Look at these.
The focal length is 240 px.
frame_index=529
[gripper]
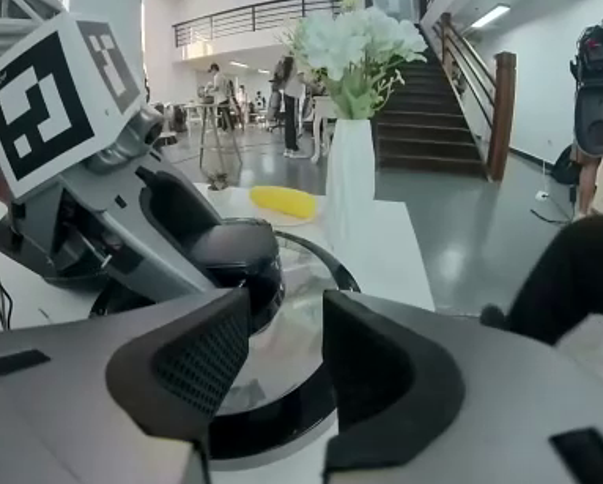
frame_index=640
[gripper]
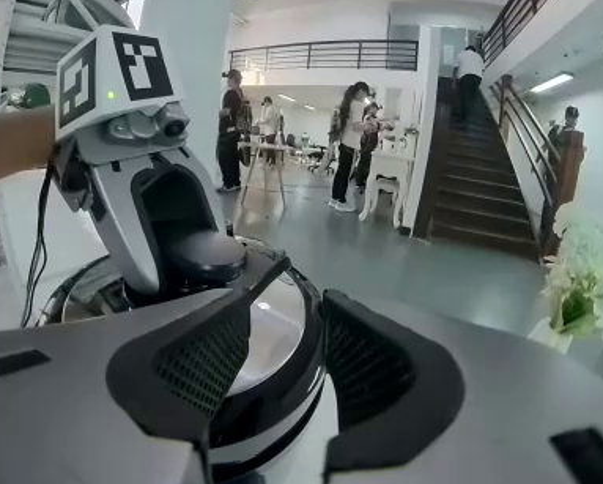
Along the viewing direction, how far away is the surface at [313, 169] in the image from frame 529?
~249.8 cm
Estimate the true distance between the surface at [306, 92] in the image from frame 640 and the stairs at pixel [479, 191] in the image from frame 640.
~546.1 cm
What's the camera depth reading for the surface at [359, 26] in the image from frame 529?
~17.6 cm
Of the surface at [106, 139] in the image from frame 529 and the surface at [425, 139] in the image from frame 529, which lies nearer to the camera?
The surface at [106, 139] in the image from frame 529
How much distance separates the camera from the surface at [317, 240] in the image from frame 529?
~43.4 cm
